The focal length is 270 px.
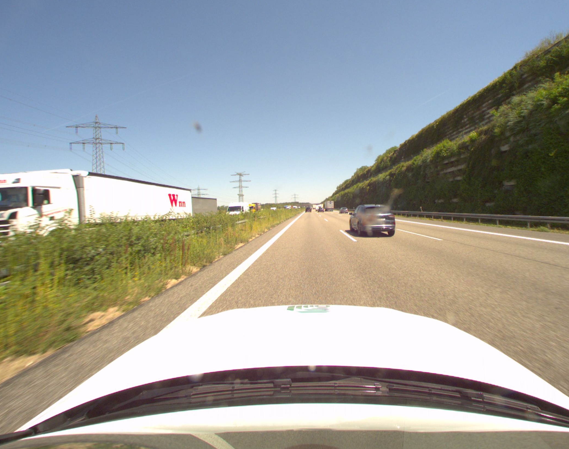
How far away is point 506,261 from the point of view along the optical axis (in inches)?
260

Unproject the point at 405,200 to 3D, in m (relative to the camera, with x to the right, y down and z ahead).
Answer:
(20.95, -4.14, 44.09)

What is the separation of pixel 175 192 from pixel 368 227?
1947 cm

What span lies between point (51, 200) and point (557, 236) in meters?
25.2

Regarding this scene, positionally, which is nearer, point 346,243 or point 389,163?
point 346,243

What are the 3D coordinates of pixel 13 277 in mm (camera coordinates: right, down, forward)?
(-3944, 749, 4295)

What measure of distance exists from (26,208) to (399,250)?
1725 centimetres

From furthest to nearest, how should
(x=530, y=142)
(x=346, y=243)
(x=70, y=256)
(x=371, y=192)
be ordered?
(x=371, y=192), (x=530, y=142), (x=346, y=243), (x=70, y=256)

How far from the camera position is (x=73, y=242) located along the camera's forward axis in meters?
5.28

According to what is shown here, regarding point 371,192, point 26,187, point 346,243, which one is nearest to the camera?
point 346,243

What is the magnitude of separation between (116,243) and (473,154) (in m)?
31.1

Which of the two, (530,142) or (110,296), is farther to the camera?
(530,142)

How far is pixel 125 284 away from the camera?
492cm

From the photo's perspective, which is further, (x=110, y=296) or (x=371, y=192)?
(x=371, y=192)

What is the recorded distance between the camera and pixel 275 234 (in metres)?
15.5

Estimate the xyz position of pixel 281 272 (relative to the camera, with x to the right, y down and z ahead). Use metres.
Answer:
(-0.03, 1.10, 6.34)

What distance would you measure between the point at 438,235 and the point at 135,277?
13.2 meters

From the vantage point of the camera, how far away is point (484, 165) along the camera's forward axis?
2353cm

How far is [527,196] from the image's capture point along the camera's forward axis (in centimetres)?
1790

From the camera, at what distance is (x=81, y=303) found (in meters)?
4.02

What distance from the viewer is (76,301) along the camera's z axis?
4.10 m

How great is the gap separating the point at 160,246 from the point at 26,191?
38.6 ft

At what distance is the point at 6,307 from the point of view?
327 centimetres
